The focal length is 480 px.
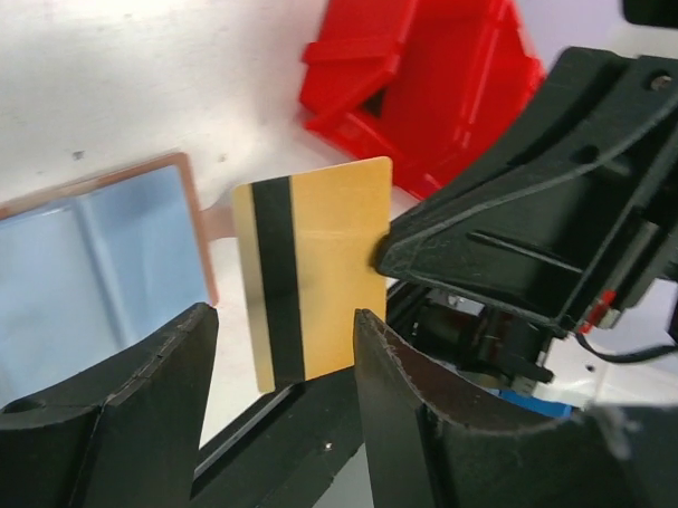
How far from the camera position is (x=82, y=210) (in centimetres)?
23.3

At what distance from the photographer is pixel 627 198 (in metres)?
0.18

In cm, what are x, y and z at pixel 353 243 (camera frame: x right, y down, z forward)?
(0.5, -0.3, 16.6)

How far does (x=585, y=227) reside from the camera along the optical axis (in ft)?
0.62

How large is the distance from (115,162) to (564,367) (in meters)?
0.42

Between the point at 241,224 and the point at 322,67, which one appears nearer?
the point at 241,224

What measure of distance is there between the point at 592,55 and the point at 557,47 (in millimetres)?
517

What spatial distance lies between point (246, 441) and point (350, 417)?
0.478 feet

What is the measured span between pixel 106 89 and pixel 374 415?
0.22 meters

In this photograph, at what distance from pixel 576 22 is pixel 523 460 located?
2.311 feet

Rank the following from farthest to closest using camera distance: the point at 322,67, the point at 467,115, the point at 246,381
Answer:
1. the point at 467,115
2. the point at 246,381
3. the point at 322,67

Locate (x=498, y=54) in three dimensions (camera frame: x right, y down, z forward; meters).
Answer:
(0.155, -0.196, 0.489)

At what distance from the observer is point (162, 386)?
0.299 ft

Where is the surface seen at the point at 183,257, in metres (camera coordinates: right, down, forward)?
(-0.094, 0.002, 0.285)

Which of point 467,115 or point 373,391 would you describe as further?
point 467,115

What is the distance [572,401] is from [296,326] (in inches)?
15.15

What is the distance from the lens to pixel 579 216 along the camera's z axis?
19.0cm

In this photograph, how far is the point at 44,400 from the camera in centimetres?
7.1

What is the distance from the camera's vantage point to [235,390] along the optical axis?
0.36 metres

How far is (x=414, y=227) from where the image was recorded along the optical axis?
6.79 inches

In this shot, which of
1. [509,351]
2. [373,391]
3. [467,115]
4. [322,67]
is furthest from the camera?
[509,351]

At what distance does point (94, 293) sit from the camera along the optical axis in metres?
0.24

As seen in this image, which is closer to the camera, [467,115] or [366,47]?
[366,47]
